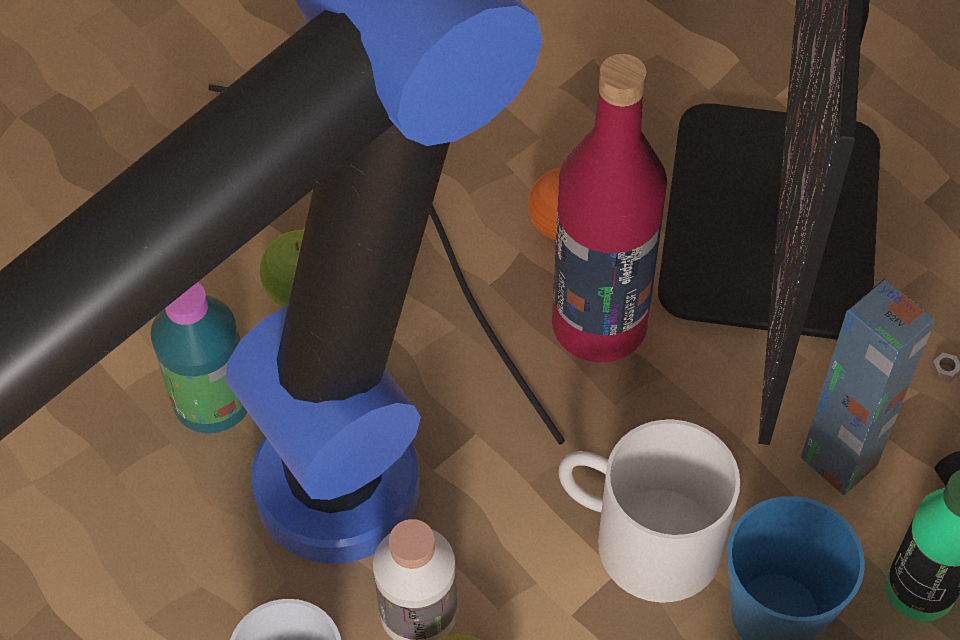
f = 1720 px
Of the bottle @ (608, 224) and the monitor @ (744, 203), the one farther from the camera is the monitor.
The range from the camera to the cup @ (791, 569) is 4.0 ft.
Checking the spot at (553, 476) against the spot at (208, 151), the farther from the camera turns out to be the spot at (553, 476).
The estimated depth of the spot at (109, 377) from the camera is 4.4 ft.
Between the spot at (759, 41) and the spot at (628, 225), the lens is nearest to the spot at (628, 225).
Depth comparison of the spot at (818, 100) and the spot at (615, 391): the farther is the spot at (615, 391).
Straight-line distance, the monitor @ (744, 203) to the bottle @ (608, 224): 0.9 ft.
